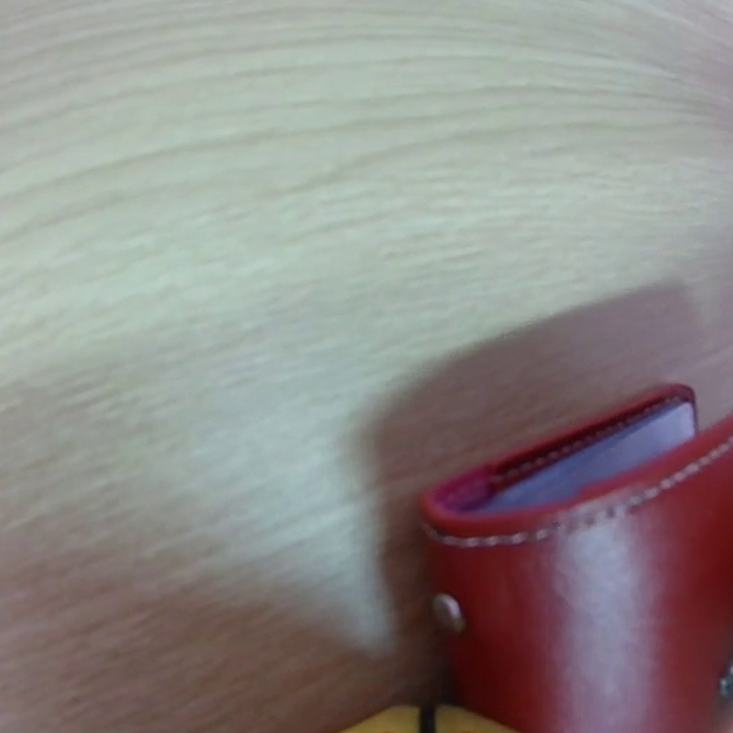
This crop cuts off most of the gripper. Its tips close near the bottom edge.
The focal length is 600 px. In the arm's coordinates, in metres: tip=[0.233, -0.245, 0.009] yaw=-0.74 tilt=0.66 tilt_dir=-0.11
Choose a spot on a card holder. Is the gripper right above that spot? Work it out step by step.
Card holder: pixel (607, 556)
Spot straight below the gripper: (420, 717)
Error right in the image ~ 0.013 m
Error up in the image ~ 0.035 m
Image right, in the arm's axes = (cos(yaw), sin(yaw)) = (cos(-0.74), sin(-0.74)) = (0.738, -0.674)
Image up, in the arm's axes = (-sin(yaw), cos(yaw)) = (0.674, 0.738)
Move = error right * image right + error up * image up = 0.013 * (0.738, -0.674) + 0.035 * (0.674, 0.738) = (0.033, 0.017) m
New position = tip + move = (0.233, -0.245) + (0.033, 0.017) = (0.266, -0.228) m
Distance to move = sqrt(0.033**2 + 0.017**2) = 0.037 m
Lined up (within 0.02 m)? 0.037 >= 0.02, so no
